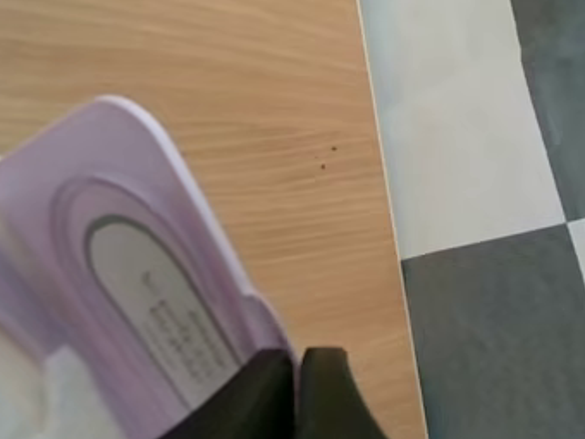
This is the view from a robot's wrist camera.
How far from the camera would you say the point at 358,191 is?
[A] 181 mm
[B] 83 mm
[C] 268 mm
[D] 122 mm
[C]
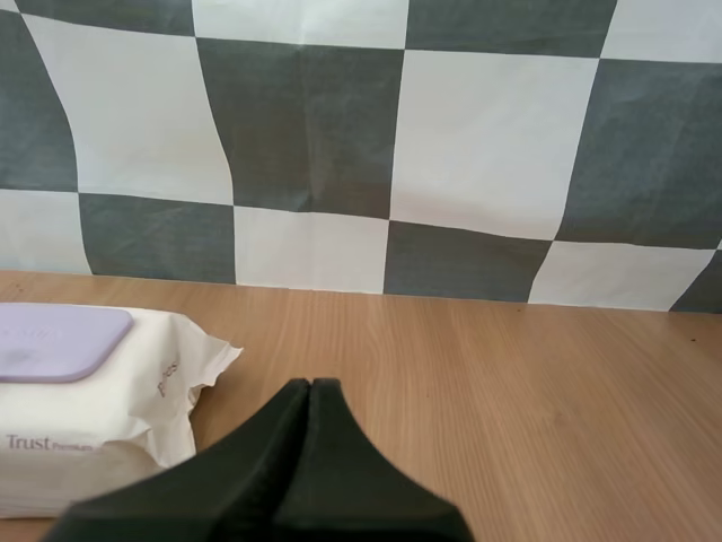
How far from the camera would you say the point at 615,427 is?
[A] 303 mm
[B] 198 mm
[A]
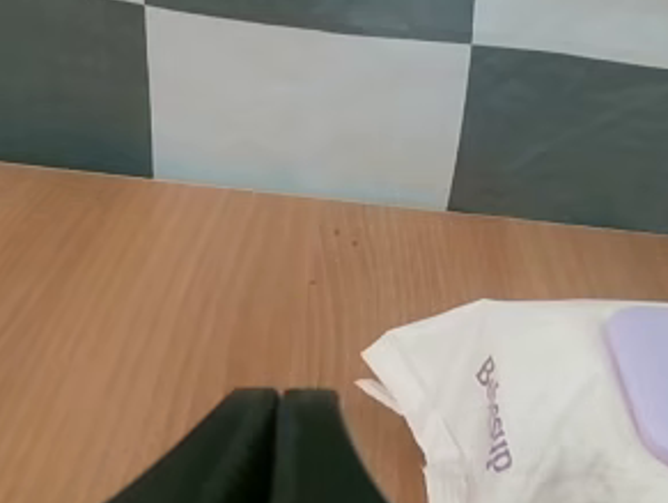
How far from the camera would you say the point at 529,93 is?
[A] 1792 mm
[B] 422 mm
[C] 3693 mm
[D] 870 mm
[B]
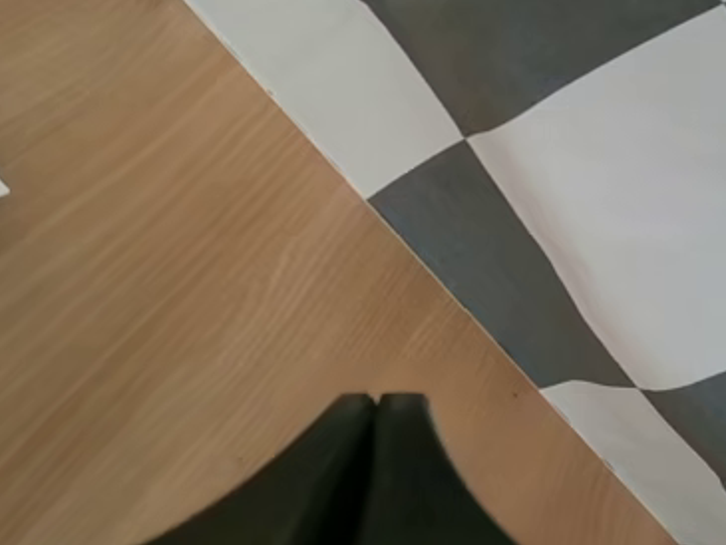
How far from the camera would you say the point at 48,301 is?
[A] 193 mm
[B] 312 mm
[B]
